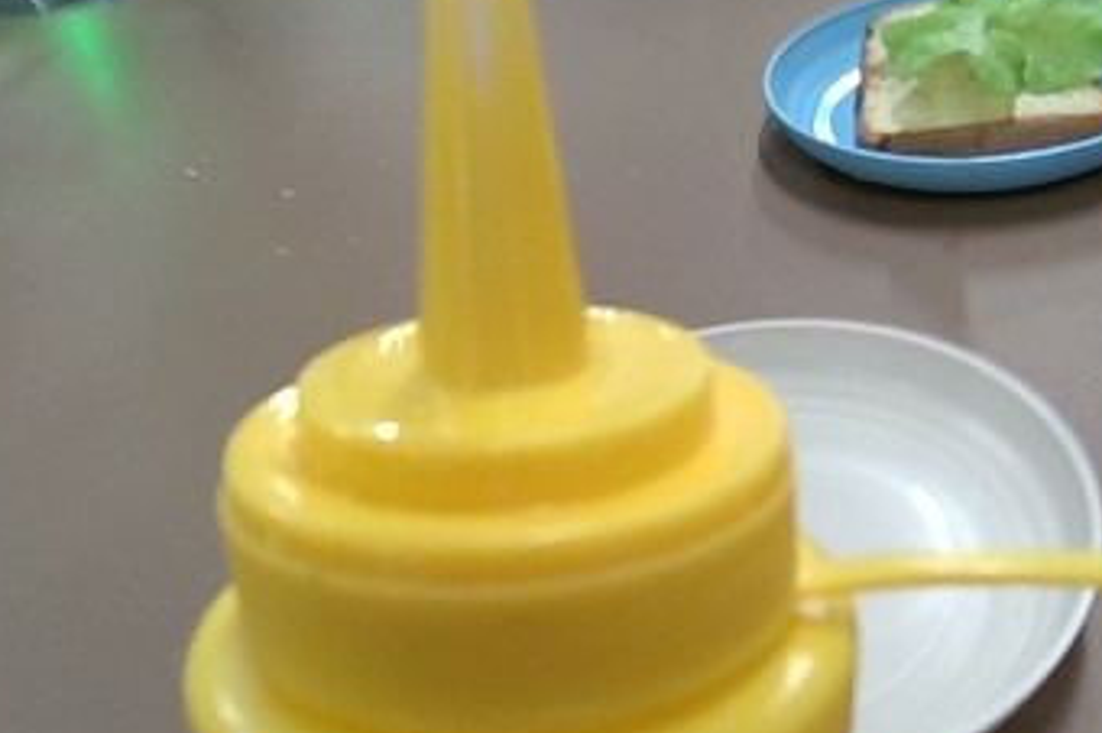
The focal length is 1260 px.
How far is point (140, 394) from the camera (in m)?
0.514
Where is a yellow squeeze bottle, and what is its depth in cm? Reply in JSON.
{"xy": [523, 682], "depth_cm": 7.9}
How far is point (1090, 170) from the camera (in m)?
0.551
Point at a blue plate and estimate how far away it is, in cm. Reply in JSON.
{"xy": [808, 79], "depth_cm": 62.8}
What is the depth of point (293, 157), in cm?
69.3
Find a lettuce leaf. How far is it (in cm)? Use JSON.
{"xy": [1048, 34], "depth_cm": 57.3}
